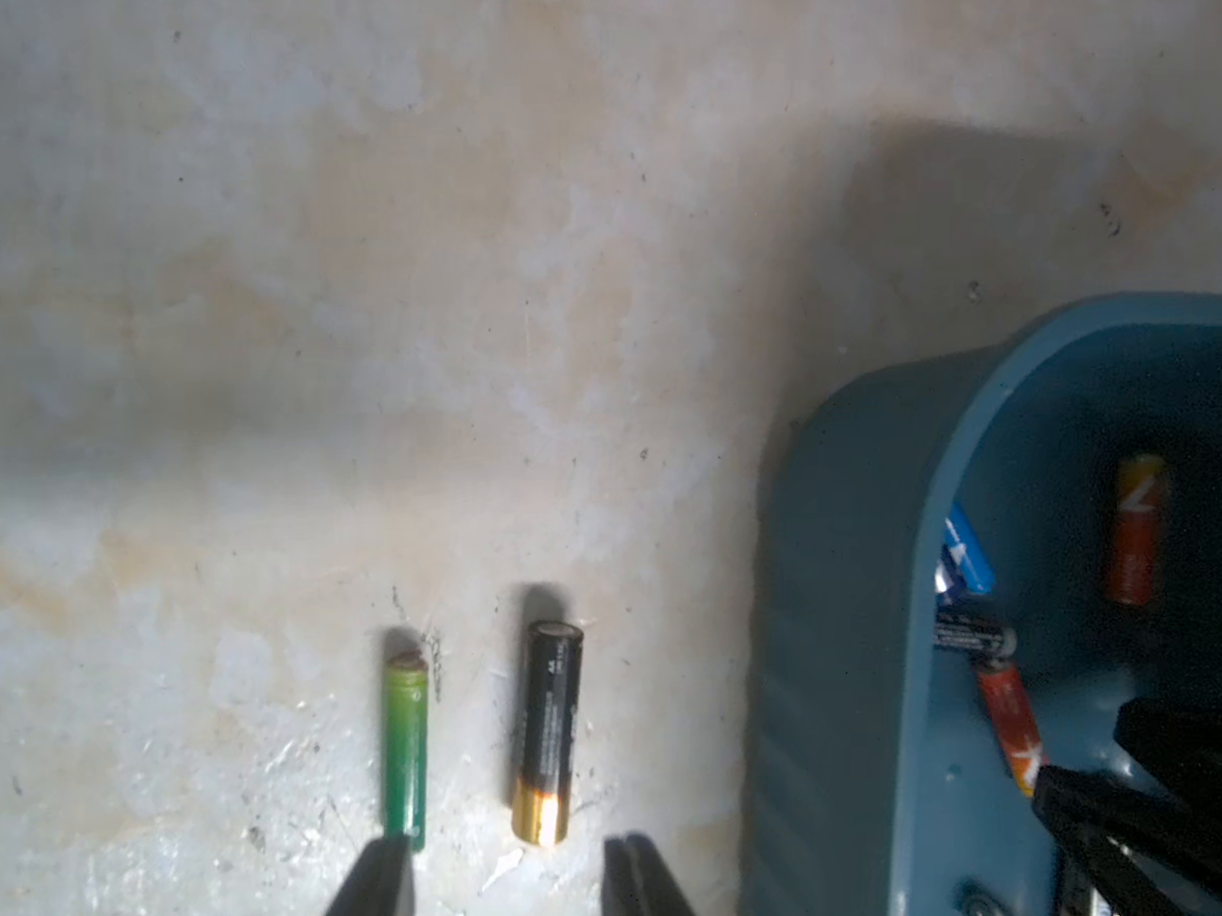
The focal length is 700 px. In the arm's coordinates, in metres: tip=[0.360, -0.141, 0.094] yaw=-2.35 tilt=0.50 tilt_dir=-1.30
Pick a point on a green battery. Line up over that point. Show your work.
Green battery: pixel (408, 668)
Going straight down, the gripper lands at: (441, 679)
Gap right in the picture ≈ -0.008 m
Gap up in the picture ≈ 0.006 m
Picture right, in the arm's axes = (cos(yaw), sin(yaw)) = (cos(-2.35), sin(-2.35)) = (-0.703, -0.711)
Picture up, in the arm's axes = (-sin(yaw), cos(yaw)) = (0.711, -0.703)
Move = gap right × picture right + gap up × picture up = -0.008 × (-0.703, -0.711) + 0.006 × (0.711, -0.703) = (0.010, 0.001) m
Target = tip + move = (0.360, -0.141) + (0.010, 0.001) = (0.370, -0.140) m
Distance to move = √(0.010² + 0.001²) = 0.010 m
Lined up to begin with (within 0.02 m)? 0.010 < 0.02, so yes
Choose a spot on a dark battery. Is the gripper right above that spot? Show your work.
Dark battery: pixel (540, 807)
Going straight down, the gripper lands at: (441, 679)
Gap right in the picture ≈ 0.022 m
Gap up in the picture ≈ -0.027 m
Picture right, in the arm's axes = (cos(yaw), sin(yaw)) = (cos(-2.35), sin(-2.35)) = (-0.703, -0.711)
Picture up, in the arm's axes = (-sin(yaw), cos(yaw)) = (0.711, -0.703)
Move = gap right × picture right + gap up × picture up = 0.022 × (-0.703, -0.711) + (-0.027) × (0.711, -0.703) = (-0.035, 0.003) m
Target = tip + move = (0.360, -0.141) + (-0.035, 0.003) = (0.325, -0.138) m
Distance to move = √((-0.035)² + 0.003²) = 0.035 m
Lined up (within 0.02 m)? 0.035 ≥ 0.02, so no
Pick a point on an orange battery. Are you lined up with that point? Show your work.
Orange battery: pixel (1144, 474)
Going straight down, the gripper lands at: (441, 679)
Gap right in the picture ≈ 0.210 m
Gap up in the picture ≈ 0.044 m
Picture right, in the arm's axes = (cos(yaw), sin(yaw)) = (cos(-2.35), sin(-2.35)) = (-0.703, -0.711)
Picture up, in the arm's axes = (-sin(yaw), cos(yaw)) = (0.711, -0.703)
Move = gap right × picture right + gap up × picture up = 0.210 × (-0.703, -0.711) + 0.044 × (0.711, -0.703) = (-0.116, -0.180) m
Target = tip + move = (0.360, -0.141) + (-0.116, -0.180) = (0.244, -0.321) m
Distance to move = √((-0.116)² + (-0.180)²) = 0.214 m
Lined up (within 0.02 m)? 0.214 ≥ 0.02, so no
